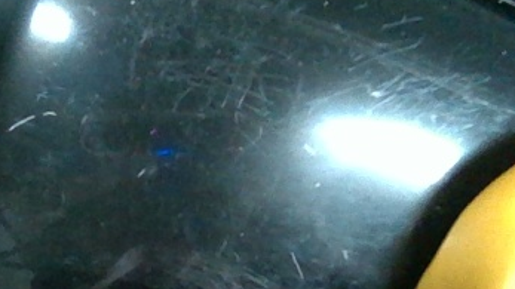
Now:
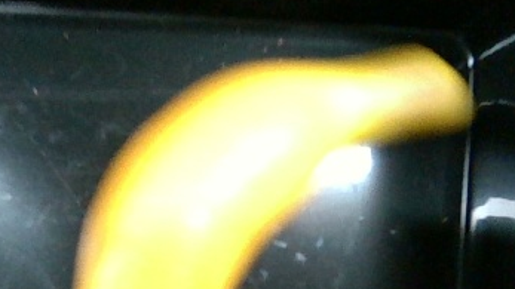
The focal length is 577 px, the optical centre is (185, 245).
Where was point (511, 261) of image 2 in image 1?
out of view
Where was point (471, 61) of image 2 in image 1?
out of view
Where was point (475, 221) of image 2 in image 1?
out of view
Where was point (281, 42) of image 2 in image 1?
out of view
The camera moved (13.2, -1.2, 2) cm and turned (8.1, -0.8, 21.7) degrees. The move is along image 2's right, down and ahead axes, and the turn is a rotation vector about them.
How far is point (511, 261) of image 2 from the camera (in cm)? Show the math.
Match in image 1: out of view, so can't triangulate
Estimated depth ≈ 14.8 cm
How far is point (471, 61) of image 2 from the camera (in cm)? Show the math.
Match in image 1: out of view, so can't triangulate
Estimated depth ≈ 16.0 cm
